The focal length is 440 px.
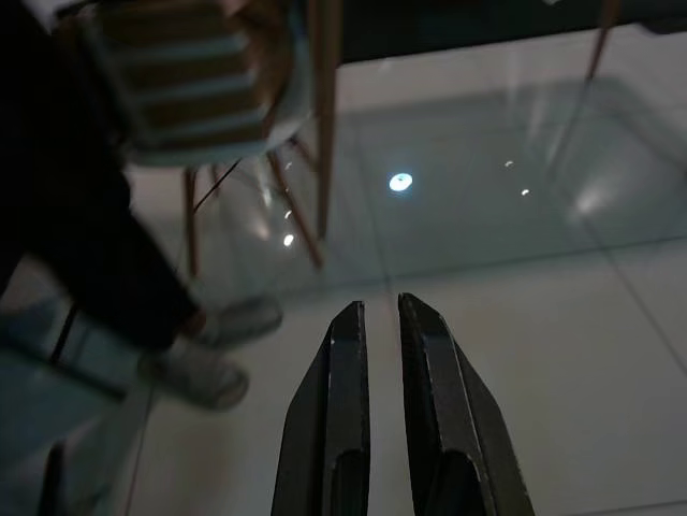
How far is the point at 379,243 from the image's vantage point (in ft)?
3.786

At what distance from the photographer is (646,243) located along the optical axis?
1.044 metres

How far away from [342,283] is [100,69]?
2.148 ft

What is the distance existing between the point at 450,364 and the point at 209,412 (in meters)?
0.917

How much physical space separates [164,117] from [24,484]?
29.76 inches

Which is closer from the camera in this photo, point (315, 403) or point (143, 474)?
point (315, 403)

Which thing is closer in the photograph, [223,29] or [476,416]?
[476,416]

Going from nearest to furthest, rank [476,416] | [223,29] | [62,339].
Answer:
1. [476,416]
2. [223,29]
3. [62,339]

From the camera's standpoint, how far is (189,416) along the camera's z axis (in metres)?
0.889

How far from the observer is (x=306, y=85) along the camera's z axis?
92.5 cm

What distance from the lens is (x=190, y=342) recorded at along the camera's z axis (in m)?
0.922

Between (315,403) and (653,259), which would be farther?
(653,259)

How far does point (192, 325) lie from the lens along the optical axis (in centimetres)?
91.6

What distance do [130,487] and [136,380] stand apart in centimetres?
22.9

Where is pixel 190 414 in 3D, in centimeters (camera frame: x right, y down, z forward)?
(-33.0, 32.6, 89.2)

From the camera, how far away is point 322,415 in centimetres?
6.9

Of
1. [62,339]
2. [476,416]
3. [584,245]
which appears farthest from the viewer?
[584,245]

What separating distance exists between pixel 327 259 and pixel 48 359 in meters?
0.631

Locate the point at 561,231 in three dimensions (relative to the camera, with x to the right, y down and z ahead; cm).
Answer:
(53.4, -6.1, 110.4)

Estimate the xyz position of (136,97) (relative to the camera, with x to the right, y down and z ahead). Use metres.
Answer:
(-0.378, -0.279, 0.763)

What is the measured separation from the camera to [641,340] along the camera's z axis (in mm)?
880

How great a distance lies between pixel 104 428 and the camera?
89.2cm

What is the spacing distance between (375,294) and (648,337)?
1.882ft
